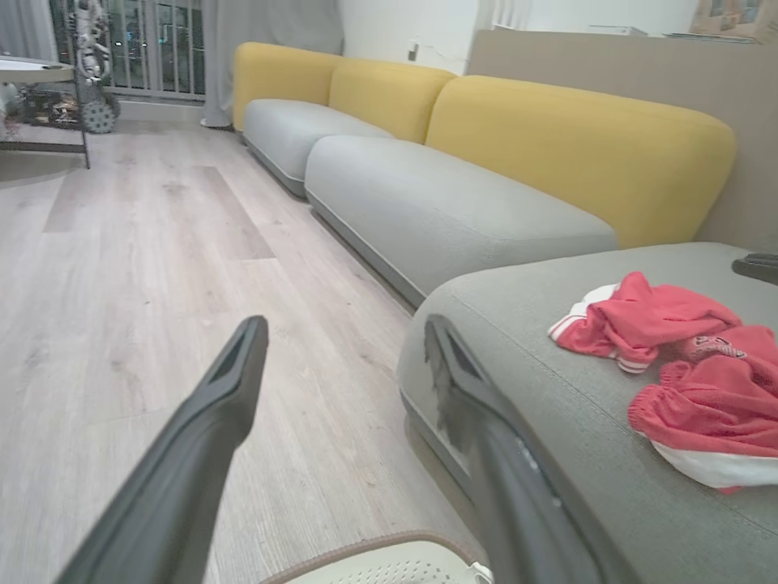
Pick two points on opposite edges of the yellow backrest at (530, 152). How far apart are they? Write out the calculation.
Real size ≈ 116.4 cm
Endpoints: (427, 132), (720, 191)
Size in the image = √((720 − 427)² + (191 − 132)²) = 299 px
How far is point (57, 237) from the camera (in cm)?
128.0
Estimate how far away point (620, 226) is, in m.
1.17
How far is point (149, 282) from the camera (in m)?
1.14
